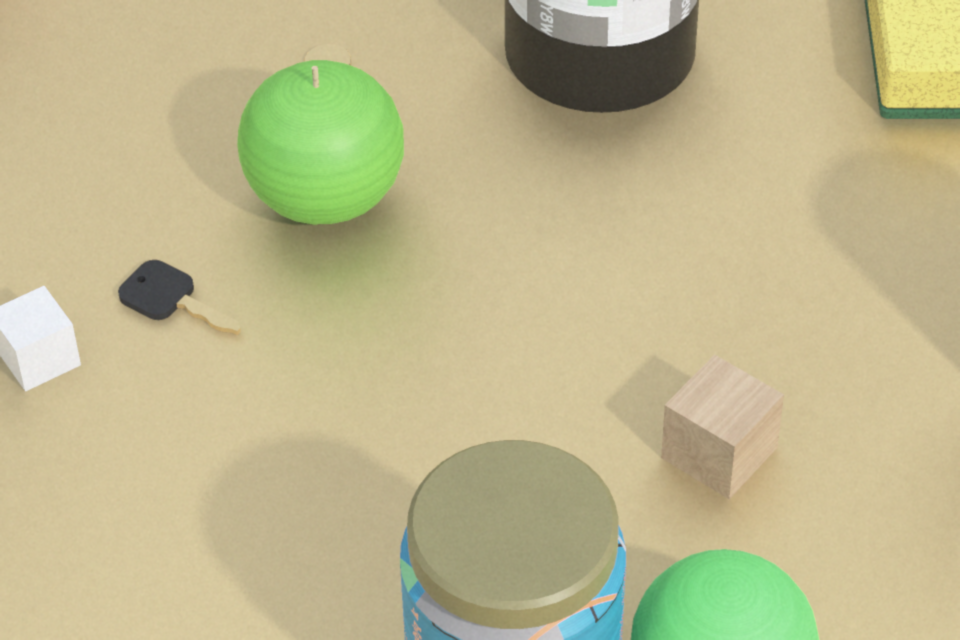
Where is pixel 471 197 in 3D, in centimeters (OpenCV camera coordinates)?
(-0.4, -5.3, 106.7)

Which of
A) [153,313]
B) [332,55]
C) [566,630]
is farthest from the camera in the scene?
[332,55]

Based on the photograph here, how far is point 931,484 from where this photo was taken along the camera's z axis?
960 mm

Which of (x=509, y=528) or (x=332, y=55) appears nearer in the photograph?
(x=509, y=528)

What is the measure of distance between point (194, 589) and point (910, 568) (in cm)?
27.2

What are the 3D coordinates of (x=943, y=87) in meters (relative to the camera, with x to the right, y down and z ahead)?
(0.204, -0.102, 1.080)

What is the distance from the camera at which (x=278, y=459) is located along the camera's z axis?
0.972 m

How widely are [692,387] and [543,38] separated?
20.5cm

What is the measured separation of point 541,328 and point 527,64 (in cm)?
14.5

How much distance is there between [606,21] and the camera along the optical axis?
1.060m

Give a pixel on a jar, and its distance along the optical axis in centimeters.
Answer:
[513, 549], 80.7 centimeters

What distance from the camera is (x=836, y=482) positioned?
37.83 inches

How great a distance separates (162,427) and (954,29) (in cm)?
39.3

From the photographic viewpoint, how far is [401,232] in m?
1.053

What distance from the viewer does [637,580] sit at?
0.931 meters

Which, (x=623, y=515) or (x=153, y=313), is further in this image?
(x=153, y=313)

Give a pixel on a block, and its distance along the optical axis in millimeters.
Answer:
(36, 339), 982 millimeters

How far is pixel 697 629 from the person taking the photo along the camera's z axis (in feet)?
2.762

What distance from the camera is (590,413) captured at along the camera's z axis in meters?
0.986
